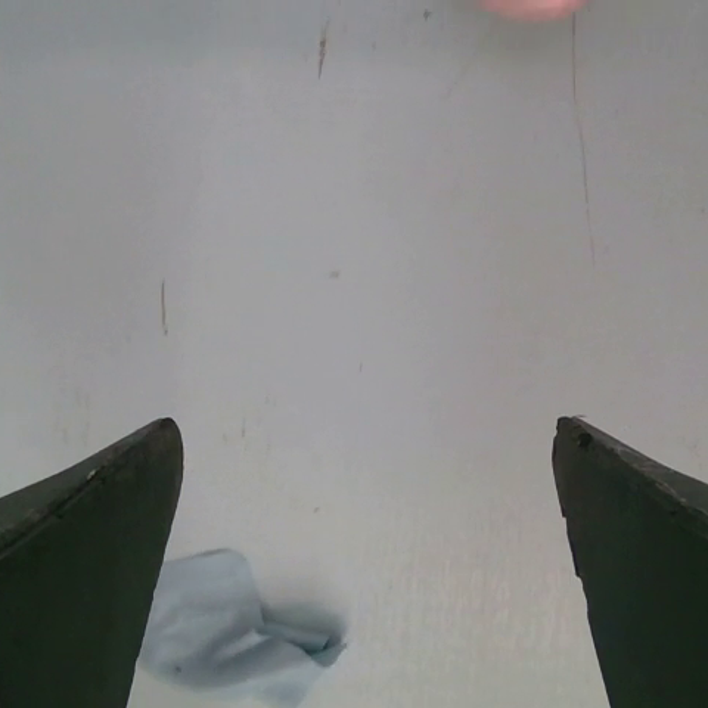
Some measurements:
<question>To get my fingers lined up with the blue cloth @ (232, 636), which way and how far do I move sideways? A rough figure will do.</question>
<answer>Probably 3 inches to the left.</answer>
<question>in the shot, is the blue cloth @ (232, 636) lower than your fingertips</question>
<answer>Yes.</answer>
